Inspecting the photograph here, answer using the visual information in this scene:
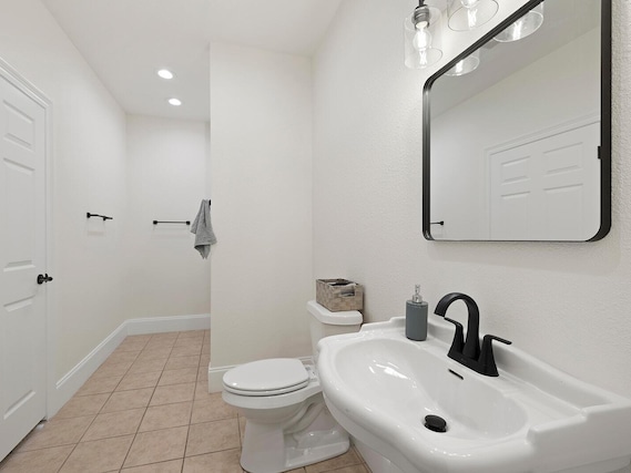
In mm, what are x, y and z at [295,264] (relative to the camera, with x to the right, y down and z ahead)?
(-169, 231, 2458)

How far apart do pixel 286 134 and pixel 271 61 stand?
1.96ft

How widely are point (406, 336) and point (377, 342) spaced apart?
0.12m

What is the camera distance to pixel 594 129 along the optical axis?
678 millimetres

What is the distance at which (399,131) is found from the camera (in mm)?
1361

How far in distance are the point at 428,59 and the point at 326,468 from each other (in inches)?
75.6

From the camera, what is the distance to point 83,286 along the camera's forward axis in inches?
92.1

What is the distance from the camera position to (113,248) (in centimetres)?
300

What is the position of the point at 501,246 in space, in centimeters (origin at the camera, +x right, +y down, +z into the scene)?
(57, 3, 91)

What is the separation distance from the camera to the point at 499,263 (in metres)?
0.91

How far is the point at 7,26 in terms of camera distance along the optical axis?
4.97 feet

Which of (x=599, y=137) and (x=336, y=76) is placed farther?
(x=336, y=76)

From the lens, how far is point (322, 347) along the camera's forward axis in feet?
3.26

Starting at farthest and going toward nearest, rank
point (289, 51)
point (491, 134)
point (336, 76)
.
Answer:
point (289, 51)
point (336, 76)
point (491, 134)

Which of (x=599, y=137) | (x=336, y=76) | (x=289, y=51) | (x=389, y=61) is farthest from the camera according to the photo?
(x=289, y=51)

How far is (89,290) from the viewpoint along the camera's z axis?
2.44 meters

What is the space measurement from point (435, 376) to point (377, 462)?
788 mm

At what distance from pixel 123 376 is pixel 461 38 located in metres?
3.15

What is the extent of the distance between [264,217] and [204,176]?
173 cm

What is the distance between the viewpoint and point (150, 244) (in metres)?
3.51

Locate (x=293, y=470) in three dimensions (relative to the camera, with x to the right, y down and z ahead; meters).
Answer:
(-0.11, 1.17, 1.47)

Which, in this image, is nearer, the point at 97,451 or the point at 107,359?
the point at 97,451

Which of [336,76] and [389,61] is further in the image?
[336,76]
